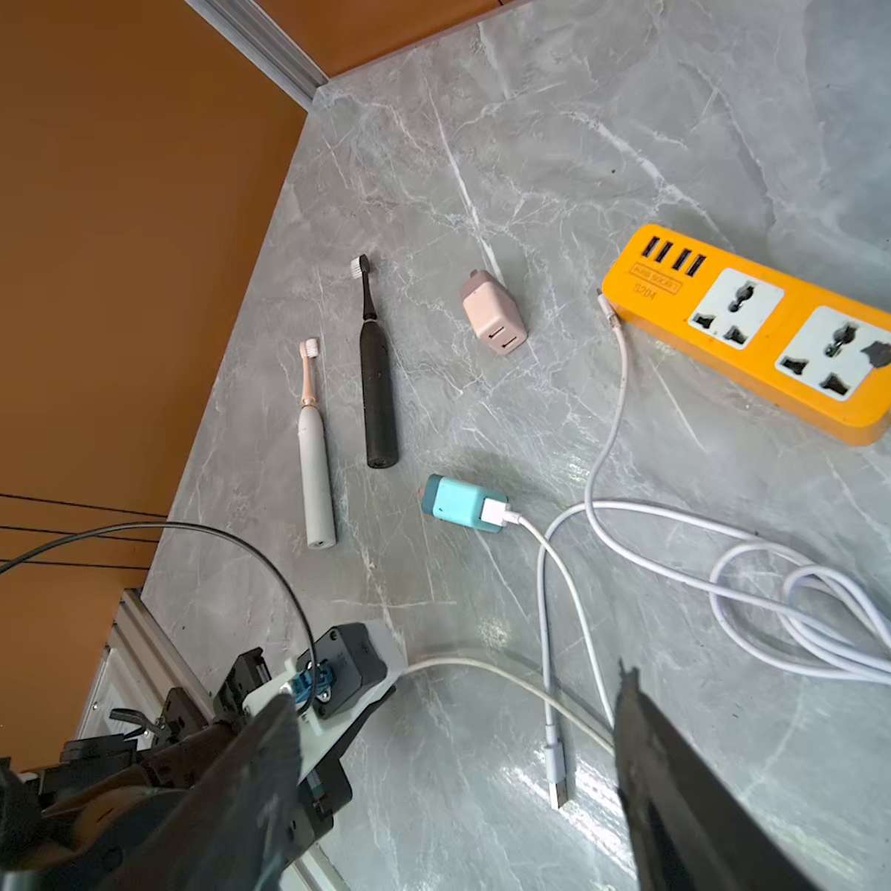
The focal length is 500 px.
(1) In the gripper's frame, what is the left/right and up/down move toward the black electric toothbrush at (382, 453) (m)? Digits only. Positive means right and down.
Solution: -0.068, 0.112
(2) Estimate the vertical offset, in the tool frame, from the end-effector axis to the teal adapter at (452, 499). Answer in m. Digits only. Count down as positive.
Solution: 0.103
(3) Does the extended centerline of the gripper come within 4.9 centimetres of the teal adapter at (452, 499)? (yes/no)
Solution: No.
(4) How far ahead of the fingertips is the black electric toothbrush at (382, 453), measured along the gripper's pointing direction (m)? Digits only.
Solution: 0.306
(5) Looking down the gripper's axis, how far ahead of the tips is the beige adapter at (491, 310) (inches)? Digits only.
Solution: 11.3
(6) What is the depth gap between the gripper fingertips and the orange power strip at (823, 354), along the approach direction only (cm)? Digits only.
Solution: 16.3
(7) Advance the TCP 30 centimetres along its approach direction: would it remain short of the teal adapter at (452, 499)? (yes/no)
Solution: No.
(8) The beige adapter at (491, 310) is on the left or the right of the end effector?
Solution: right
